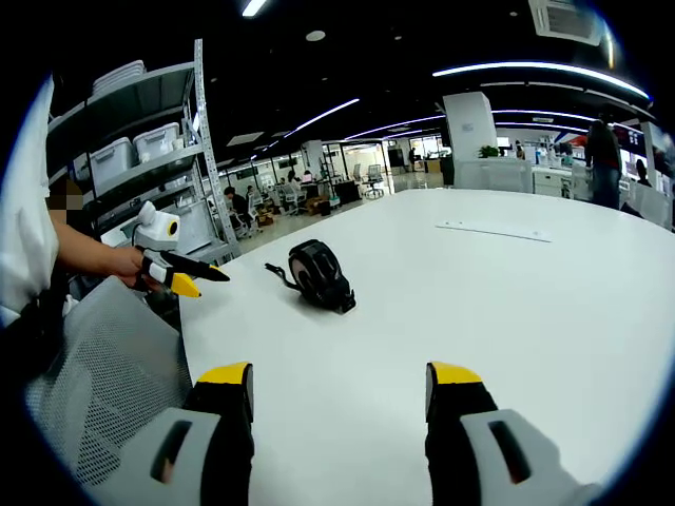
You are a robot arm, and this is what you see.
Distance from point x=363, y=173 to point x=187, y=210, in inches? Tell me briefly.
Going straight from point x=187, y=210 to point x=363, y=173 covers 191.8 inches.
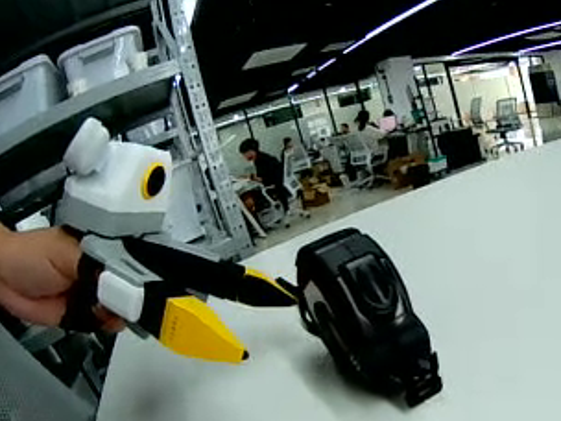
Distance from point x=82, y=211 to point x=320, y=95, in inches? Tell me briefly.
Going straight from point x=320, y=95 to point x=82, y=211 covers 224.0 inches.
